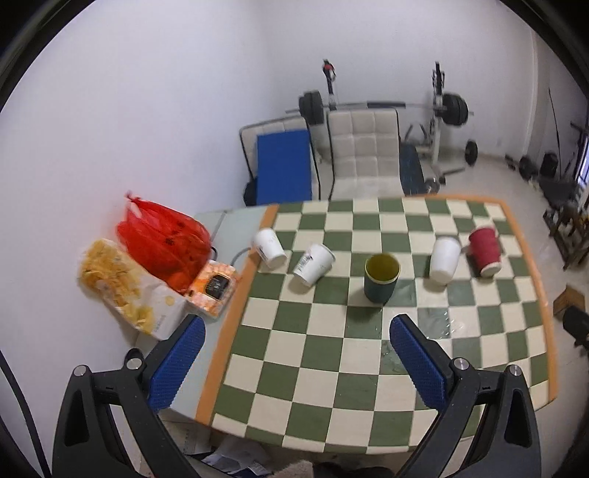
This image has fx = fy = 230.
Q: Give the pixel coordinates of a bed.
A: Not in view.
Q: What is the range offset of the point at <173, 245> behind the green-and-cream checkered table at <331, 367>? Use meters.
A: 0.145
Q: Please tell me the depth of the point at <203, 134> as seen from the camera. Use meters.
A: 0.860
Q: Point to a red ribbed cup, then give the depth in meters.
A: <485, 251>, 0.407 meters
Q: How far back from the lens is the white cup at <269, 247>? Use meters.
A: 0.565
Q: How far is the point at <438, 374> from me, looking through this camera? Use meters.
A: 0.064
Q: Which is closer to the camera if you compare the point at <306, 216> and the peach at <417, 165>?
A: No peach in this image.
